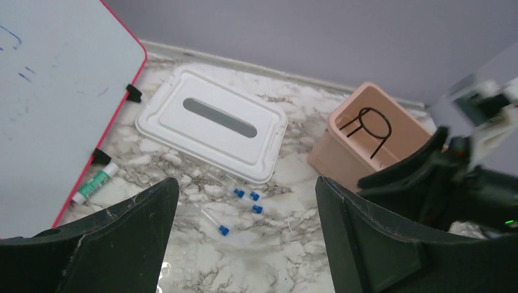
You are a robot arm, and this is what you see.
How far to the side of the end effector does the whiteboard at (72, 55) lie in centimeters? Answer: Left by 30 cm.
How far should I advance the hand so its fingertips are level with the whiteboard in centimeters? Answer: 31 cm.
